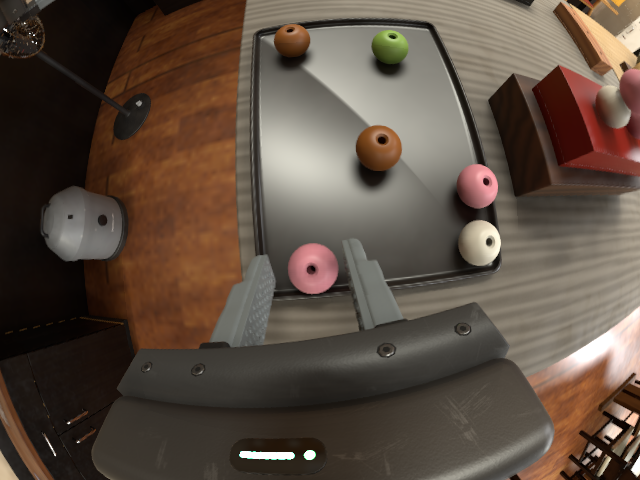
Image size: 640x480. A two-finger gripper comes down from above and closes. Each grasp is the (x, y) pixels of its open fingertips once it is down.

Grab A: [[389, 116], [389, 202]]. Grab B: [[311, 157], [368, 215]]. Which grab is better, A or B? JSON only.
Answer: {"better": "A", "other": "misses"}

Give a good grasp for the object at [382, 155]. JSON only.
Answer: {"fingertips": [[342, 140], [408, 170]]}

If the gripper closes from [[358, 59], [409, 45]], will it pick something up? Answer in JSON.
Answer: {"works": true}

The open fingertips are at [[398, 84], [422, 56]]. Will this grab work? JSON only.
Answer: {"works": false, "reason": "slips"}

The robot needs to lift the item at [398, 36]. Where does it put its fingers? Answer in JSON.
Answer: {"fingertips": [[358, 47], [416, 64]]}

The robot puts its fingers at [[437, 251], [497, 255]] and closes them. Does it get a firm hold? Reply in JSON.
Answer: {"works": true}

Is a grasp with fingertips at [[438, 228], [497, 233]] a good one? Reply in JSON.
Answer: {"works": true}

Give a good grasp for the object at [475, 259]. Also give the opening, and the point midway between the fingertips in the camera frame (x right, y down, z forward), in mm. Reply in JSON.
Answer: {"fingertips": [[426, 238], [506, 239]], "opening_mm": 75, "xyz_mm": [113, -1, 167]}

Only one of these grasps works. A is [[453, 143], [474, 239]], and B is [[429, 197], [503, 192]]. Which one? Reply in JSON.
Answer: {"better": "B", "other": "blocked"}

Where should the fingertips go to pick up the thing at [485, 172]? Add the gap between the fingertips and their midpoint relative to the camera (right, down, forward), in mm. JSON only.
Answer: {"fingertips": [[426, 181], [504, 195]], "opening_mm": 75, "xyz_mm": [115, -40, 169]}

